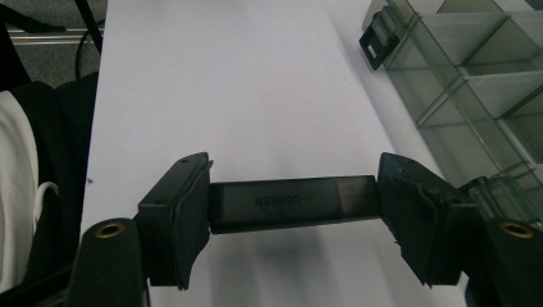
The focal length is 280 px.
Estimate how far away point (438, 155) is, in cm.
15.5
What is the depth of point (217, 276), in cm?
11.6
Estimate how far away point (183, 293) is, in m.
0.111
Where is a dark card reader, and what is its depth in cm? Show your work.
Pixel: (291, 204)
Opposite edges: (208, 208), (378, 200)
Span in pixels = √((378 - 208)² + (208 - 200)²) = 170 px
Actual span ≈ 5.3 cm
Depth = focal length × actual span / span in pixels = 280 × 5.3 / 170 = 8.7 cm
